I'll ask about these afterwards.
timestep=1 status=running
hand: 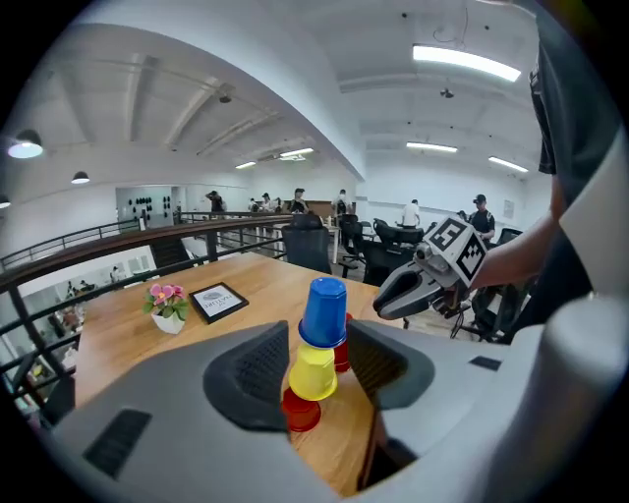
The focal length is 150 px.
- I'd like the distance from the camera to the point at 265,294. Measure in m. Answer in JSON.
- {"estimate_m": 0.55}
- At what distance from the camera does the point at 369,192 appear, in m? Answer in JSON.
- {"estimate_m": 4.29}
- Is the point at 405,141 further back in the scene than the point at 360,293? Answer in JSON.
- {"estimate": true}
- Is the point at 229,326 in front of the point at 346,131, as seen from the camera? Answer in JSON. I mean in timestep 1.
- {"estimate": true}
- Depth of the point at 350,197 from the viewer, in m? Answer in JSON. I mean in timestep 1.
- {"estimate_m": 4.58}
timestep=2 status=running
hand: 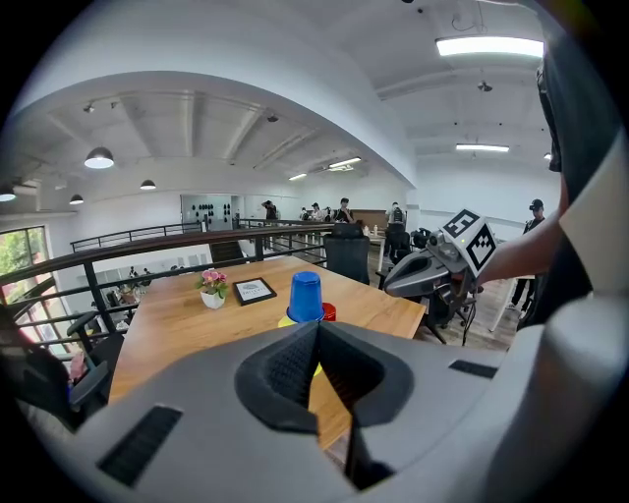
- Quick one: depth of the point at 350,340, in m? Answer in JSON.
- {"estimate_m": 0.08}
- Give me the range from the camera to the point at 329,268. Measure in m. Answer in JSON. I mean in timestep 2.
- {"estimate_m": 1.53}
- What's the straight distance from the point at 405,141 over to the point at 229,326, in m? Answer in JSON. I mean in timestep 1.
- {"estimate_m": 5.03}
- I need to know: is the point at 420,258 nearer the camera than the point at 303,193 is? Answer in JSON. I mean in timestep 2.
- {"estimate": true}
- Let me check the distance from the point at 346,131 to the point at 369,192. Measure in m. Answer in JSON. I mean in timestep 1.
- {"estimate_m": 2.20}
